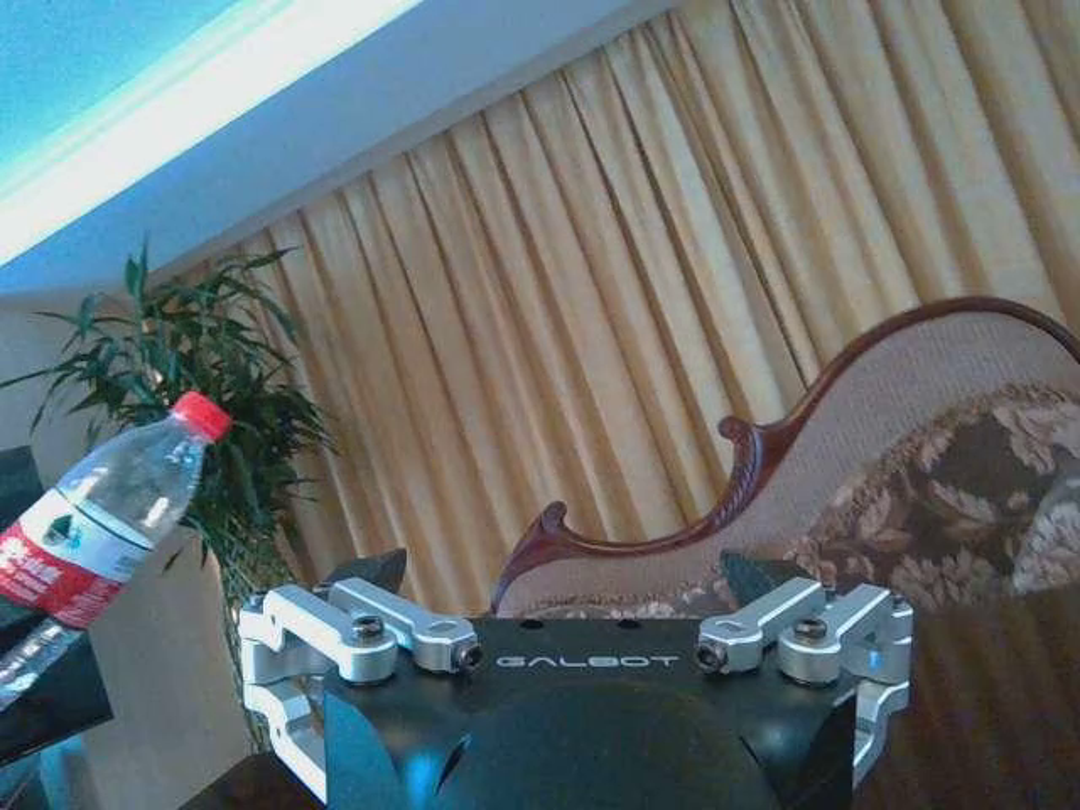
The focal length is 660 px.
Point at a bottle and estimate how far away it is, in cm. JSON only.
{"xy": [73, 549], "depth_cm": 36.7}
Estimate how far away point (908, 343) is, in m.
1.61
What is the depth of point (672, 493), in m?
2.35
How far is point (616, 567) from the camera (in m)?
1.85
